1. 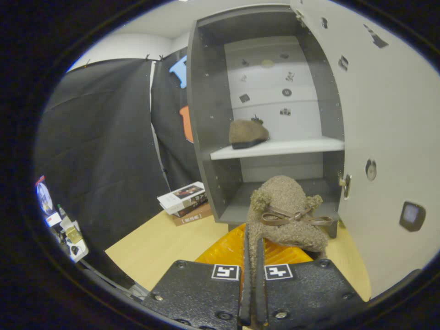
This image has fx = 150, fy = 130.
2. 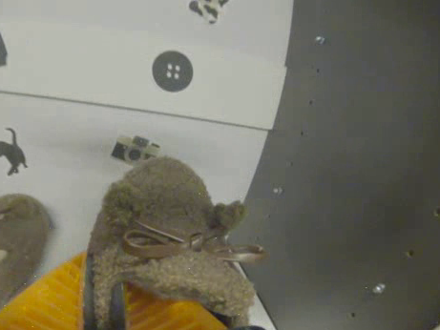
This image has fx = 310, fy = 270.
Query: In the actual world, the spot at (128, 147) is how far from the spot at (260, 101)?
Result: 13.8cm
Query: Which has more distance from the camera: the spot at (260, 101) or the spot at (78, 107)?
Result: the spot at (260, 101)
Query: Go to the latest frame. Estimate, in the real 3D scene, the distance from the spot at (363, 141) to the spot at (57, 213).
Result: 28.2cm
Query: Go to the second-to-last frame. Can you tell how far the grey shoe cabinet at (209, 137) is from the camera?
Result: 39.7cm
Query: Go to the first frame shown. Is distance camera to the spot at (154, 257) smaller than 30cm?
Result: no
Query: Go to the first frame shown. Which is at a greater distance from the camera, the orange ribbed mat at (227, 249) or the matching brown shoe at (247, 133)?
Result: the matching brown shoe
